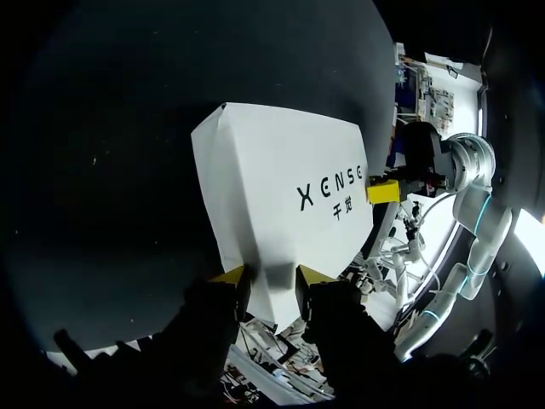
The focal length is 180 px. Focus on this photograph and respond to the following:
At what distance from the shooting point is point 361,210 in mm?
194

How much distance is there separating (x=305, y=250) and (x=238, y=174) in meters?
0.068

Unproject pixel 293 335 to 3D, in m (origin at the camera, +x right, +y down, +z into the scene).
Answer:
(0.252, 1.744, 1.837)

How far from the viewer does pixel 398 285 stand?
103.7 centimetres

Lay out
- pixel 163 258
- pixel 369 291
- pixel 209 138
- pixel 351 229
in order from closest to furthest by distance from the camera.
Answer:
pixel 209 138, pixel 163 258, pixel 351 229, pixel 369 291

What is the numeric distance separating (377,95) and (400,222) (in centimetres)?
429.9

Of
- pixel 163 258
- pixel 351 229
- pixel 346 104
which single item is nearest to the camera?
pixel 163 258

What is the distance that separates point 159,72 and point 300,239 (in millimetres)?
142

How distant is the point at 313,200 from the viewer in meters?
0.122

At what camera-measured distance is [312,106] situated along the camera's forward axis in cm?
18.1

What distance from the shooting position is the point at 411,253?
105.3 cm

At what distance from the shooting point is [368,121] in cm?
31.9

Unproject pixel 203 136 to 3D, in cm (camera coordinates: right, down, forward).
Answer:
(-4.3, -3.9, 9.9)

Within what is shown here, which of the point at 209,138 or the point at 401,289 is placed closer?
the point at 209,138

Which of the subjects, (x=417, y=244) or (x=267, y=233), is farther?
(x=417, y=244)

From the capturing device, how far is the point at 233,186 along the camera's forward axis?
0.092 meters

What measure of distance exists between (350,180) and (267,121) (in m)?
0.113

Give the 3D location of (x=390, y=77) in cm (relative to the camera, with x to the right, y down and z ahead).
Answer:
(38.3, -40.3, 39.5)

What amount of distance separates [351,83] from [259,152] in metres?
0.249

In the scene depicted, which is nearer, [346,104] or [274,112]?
[274,112]

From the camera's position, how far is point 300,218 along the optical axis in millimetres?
113

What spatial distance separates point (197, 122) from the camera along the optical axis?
10.7cm

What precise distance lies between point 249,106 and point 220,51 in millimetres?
62
